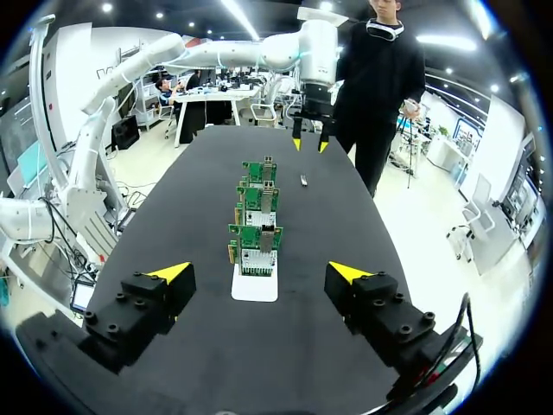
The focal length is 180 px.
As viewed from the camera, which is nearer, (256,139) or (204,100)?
(256,139)

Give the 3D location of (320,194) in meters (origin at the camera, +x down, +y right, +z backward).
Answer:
(-0.022, 0.152, -0.503)

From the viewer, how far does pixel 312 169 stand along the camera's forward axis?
59.9 centimetres

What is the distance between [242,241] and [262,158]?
1.495ft

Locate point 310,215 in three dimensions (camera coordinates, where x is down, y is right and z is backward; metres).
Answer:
(0.034, 0.107, -0.436)

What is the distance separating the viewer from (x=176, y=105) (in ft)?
7.448

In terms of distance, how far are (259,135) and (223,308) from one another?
72.0 cm

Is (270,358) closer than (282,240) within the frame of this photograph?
Yes

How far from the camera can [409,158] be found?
2741 mm

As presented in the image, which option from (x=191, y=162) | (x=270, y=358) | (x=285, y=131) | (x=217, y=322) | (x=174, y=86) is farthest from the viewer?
(x=174, y=86)

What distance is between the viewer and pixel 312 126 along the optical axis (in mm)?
2557

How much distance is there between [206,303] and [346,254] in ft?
0.962

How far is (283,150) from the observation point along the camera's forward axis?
69.6 cm

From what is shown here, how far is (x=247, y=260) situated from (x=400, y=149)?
4.086 metres

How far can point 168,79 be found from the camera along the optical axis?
3.164 meters

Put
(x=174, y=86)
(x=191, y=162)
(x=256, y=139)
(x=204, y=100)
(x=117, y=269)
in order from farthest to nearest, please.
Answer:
(x=174, y=86) → (x=204, y=100) → (x=256, y=139) → (x=191, y=162) → (x=117, y=269)

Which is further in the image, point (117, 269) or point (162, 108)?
point (162, 108)

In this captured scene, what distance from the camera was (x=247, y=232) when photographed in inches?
8.59

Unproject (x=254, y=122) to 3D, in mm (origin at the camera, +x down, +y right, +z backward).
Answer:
(-1204, -182, -2588)

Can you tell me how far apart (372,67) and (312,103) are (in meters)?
0.647

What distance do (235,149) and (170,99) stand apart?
8.279ft

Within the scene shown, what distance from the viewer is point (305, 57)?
338 mm

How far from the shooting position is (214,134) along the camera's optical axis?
31.23 inches
